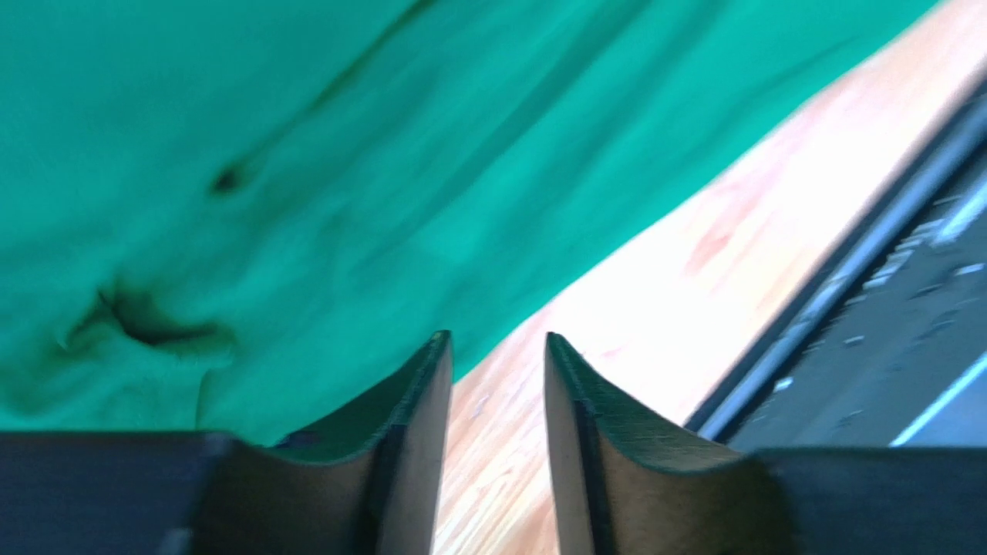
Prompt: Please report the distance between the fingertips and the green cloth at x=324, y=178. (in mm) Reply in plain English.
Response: Estimated at 85 millimeters.

